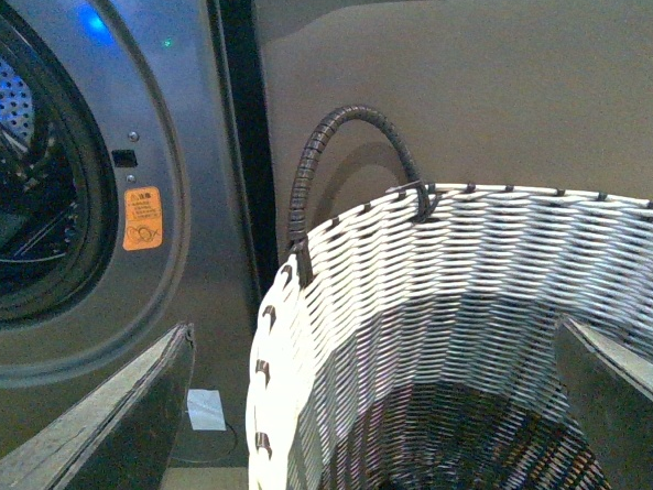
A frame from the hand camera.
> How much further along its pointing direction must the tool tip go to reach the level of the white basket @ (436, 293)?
27.3 cm
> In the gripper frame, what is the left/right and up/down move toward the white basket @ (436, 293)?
right: 10.1 cm, down: 20.3 cm
